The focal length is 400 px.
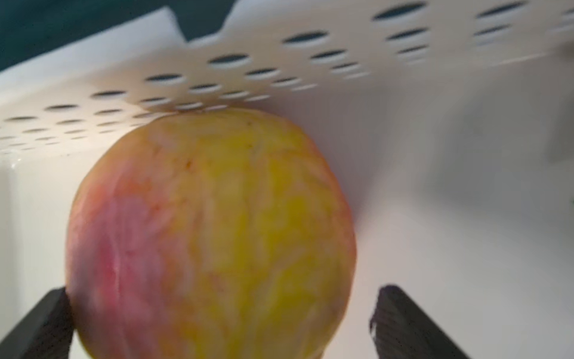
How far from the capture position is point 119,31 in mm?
63

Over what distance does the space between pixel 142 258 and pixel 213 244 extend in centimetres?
1.5

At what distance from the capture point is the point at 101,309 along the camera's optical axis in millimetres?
86

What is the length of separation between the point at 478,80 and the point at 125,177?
0.097m

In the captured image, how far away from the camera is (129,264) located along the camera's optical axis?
0.084 m

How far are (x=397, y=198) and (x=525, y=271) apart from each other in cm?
3.3

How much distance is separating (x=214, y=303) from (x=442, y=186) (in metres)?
0.074

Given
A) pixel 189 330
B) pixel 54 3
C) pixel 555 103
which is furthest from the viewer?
pixel 54 3

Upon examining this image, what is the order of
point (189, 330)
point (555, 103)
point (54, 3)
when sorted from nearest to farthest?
point (189, 330)
point (555, 103)
point (54, 3)

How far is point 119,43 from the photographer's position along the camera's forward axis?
0.208ft

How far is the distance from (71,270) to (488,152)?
0.111 m

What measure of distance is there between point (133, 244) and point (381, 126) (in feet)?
0.259

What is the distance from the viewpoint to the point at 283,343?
0.297 feet

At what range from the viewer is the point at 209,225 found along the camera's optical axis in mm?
83

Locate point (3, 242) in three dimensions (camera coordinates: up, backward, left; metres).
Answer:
(-0.028, -0.179, 0.134)

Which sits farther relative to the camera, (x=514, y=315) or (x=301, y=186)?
(x=514, y=315)

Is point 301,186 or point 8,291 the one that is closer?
point 301,186

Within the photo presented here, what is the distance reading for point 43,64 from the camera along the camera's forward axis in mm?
70

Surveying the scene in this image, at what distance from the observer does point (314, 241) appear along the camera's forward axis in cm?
9.6

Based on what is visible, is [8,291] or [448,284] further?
[8,291]

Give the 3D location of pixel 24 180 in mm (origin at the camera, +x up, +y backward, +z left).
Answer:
(-2, -181, 128)

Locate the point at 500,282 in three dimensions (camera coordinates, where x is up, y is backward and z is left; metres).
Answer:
(-0.023, -0.125, -0.054)

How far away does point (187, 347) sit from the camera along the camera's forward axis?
0.275 ft
